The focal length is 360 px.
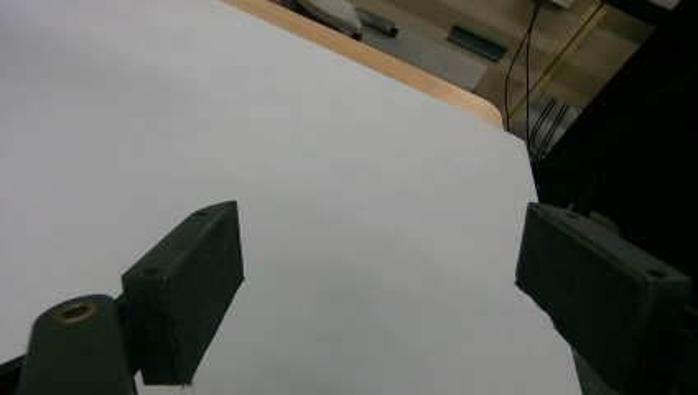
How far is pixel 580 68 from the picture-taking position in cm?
116.8

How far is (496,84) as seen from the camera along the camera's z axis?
1482 mm

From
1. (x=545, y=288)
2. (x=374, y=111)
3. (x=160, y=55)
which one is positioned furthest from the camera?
(x=374, y=111)

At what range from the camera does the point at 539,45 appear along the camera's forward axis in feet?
3.804

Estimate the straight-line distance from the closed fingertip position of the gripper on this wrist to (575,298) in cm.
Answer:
5.5

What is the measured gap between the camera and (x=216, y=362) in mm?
141

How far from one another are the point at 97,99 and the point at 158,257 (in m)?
0.192

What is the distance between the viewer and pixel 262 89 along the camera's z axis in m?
0.268

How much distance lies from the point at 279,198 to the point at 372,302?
3.06 inches

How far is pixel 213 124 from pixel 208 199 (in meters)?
0.063

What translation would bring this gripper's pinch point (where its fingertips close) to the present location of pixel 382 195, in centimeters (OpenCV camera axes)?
(1.4, -1.0, 12.4)

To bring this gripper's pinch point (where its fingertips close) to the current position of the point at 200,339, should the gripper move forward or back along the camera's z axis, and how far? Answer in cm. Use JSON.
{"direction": "back", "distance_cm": 3.7}

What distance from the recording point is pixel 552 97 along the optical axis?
129.6cm

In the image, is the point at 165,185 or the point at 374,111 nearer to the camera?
the point at 165,185

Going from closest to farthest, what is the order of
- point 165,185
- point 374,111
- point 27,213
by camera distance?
1. point 27,213
2. point 165,185
3. point 374,111

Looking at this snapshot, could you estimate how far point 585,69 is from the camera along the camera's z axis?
1166mm

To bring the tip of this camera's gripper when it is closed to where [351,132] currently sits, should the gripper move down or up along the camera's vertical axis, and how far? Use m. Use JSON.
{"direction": "up", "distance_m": 0.058}

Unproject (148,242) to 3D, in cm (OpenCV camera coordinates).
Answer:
(-9.1, 2.1, 16.4)

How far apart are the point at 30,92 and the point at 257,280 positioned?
0.167 m

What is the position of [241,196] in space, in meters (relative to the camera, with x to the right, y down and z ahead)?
(-0.059, -0.001, 0.198)

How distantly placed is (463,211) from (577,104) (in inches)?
49.80

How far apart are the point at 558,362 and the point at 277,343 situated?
155mm

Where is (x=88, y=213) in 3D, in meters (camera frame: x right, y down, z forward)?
(-0.119, 0.007, 0.163)

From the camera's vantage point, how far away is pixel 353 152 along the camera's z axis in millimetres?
255

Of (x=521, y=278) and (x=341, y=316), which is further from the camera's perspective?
(x=341, y=316)

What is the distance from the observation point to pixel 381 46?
1.721 metres

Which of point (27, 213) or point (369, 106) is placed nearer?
point (27, 213)
